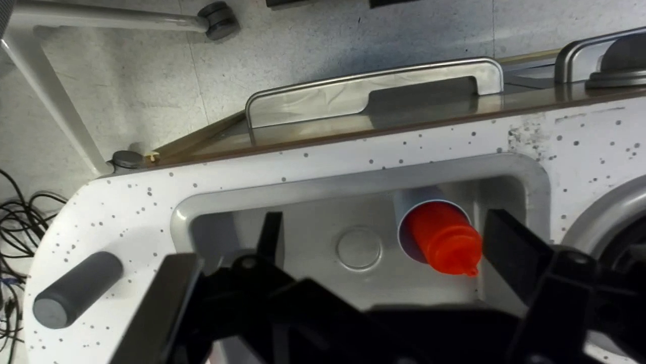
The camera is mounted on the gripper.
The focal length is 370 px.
[INFO] the red bottle width estimate: 1.3 inches
[INFO] the metal sink at column 353, row 184–the blue cup at column 416, row 194 distance: 1.9 inches
